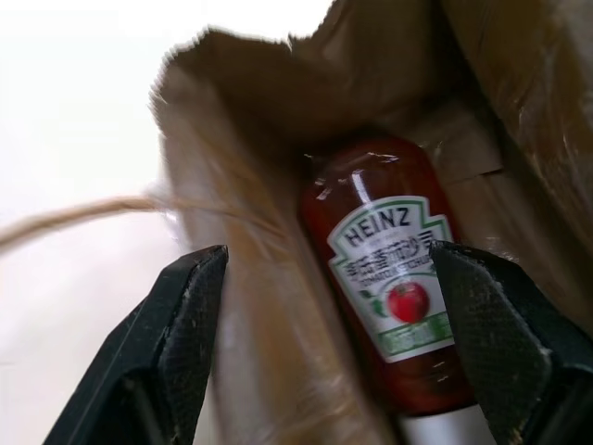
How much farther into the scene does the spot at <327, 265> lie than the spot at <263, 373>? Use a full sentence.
The additional distance from the camera to the spot at <327, 265>, beyond the spot at <263, 373>, is 0.042 metres.
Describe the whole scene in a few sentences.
A red Heinz ketchup bottle lies inside an open brown paper bag with a torn-looking edge and a twisted handle. The bag is on a bright white surface. Two black gripper fingers reach in from the bottom of the view, one of them partly covering the bottle.
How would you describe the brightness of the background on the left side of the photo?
Very bright, nearly white
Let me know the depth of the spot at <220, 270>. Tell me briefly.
The depth of the spot at <220, 270> is 0.087 metres.
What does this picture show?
It shows a Heinz ketchup bottle inside an open brown paper bag, with black gripper fingers in the foreground.
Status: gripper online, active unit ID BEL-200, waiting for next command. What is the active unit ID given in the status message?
The active unit ID is BEL-200.
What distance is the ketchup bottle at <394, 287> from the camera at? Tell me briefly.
The depth of the ketchup bottle at <394, 287> is 0.117 metres.
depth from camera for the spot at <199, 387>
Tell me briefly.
The spot at <199, 387> sits 0.076 metres from the camera.
